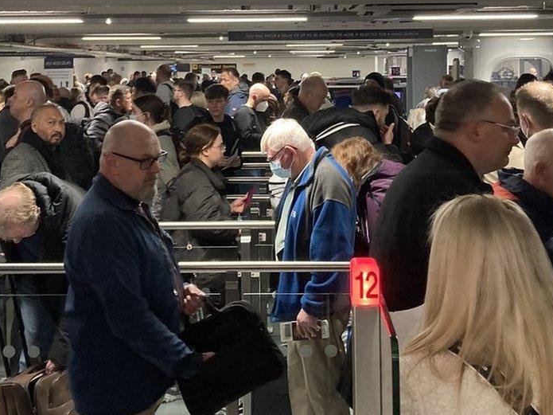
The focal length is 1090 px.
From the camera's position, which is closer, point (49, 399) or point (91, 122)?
point (49, 399)

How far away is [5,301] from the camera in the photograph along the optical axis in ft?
16.0

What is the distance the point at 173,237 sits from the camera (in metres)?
6.97

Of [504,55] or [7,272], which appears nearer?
[7,272]

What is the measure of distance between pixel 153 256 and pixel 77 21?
36.4 feet

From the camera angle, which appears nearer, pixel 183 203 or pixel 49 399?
pixel 49 399

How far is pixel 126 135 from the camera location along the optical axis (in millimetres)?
3850

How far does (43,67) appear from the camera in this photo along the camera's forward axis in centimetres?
3328

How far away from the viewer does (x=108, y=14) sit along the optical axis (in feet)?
49.9

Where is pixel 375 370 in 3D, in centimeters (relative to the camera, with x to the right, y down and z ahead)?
(32, 53, 351)

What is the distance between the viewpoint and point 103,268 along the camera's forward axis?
3.55 metres

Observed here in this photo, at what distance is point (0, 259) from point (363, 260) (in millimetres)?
3955

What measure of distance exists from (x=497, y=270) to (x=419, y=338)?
0.75 ft

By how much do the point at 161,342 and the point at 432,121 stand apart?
13.2 feet

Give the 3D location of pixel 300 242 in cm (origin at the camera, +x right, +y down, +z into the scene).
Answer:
(11, 17, 515)

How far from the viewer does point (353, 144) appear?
546 centimetres

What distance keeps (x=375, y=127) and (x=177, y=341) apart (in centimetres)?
374

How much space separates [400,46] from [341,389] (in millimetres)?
24022

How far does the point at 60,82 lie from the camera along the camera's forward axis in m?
28.9

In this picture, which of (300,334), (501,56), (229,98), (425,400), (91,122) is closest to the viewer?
(425,400)

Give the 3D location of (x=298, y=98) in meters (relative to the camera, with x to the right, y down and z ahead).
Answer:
(0.20, -0.97, 9.67)

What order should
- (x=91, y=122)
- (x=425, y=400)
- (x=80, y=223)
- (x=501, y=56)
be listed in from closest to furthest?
(x=425, y=400) < (x=80, y=223) < (x=91, y=122) < (x=501, y=56)

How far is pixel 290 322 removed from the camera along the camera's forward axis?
14.7 ft
